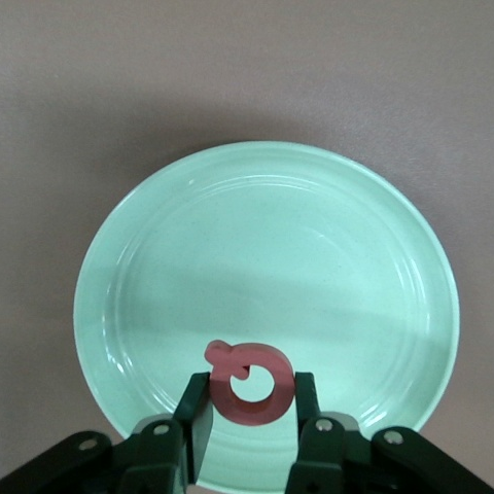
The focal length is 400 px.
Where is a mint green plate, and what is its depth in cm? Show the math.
Position in the image: (277, 244)
Edges: (76, 288), (456, 290)
Span in pixels = √((456 − 76)² + (290 − 288)²) = 380 px
True span ≈ 18.8 cm
Depth = focal length × true span ÷ span in pixels = 400 × 18.8 ÷ 380 = 19.8 cm
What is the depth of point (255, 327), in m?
0.224
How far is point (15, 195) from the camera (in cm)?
21.1
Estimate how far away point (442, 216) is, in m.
0.214
